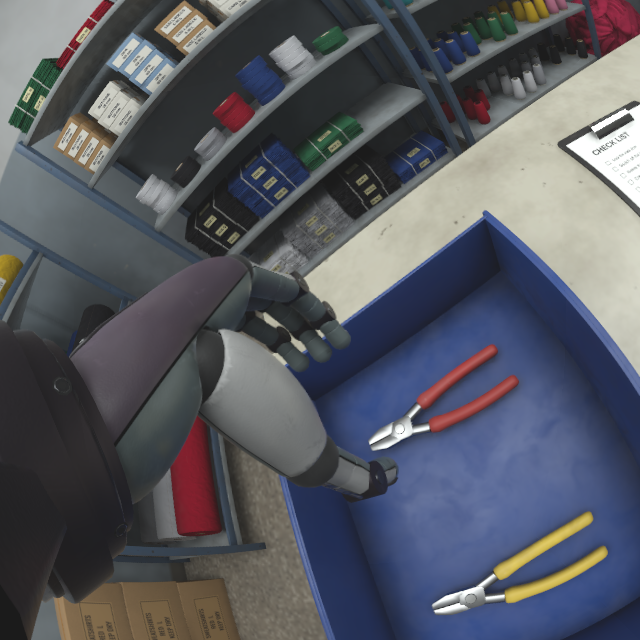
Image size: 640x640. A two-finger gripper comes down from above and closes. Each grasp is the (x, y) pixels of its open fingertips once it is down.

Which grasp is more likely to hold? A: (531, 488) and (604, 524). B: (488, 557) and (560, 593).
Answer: B

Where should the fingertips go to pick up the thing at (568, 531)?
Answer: [[504, 547], [527, 604]]

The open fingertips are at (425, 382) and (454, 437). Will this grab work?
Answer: Yes

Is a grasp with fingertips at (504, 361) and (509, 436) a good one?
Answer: No

